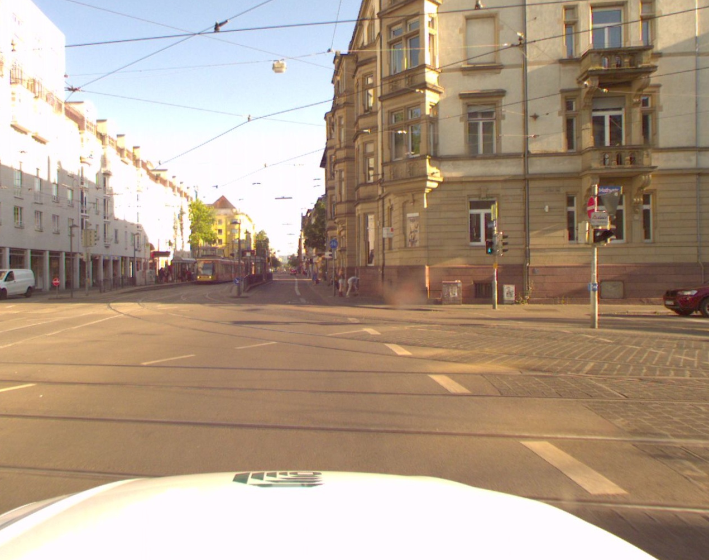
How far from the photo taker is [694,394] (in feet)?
24.1

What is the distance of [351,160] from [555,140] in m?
17.2

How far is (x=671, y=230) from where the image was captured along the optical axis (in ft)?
80.3

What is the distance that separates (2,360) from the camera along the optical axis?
8394 millimetres

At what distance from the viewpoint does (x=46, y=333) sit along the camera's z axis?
12.1 meters

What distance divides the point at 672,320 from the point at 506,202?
8.06 metres

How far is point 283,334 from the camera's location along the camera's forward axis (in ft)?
41.9

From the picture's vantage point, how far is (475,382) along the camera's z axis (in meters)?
7.67

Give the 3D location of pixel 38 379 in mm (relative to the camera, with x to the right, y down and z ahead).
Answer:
(-4468, 1393, 7045)

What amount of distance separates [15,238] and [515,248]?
34286 millimetres

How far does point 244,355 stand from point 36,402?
4.09 meters

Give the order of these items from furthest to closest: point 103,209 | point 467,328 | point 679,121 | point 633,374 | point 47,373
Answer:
point 103,209, point 679,121, point 467,328, point 633,374, point 47,373

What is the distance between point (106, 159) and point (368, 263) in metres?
38.9

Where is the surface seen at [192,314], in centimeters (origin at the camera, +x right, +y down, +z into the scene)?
(-569, 116, 1801)

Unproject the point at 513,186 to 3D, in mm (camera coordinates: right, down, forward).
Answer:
(6578, -4008, 24640)

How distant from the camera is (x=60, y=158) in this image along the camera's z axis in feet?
146

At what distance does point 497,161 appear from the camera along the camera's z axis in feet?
80.7

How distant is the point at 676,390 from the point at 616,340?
527 cm

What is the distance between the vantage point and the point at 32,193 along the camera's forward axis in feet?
130

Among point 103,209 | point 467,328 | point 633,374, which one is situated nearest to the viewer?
point 633,374

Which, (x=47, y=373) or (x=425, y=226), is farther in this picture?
(x=425, y=226)

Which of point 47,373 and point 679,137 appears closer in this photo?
point 47,373

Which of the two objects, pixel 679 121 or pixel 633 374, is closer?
pixel 633 374
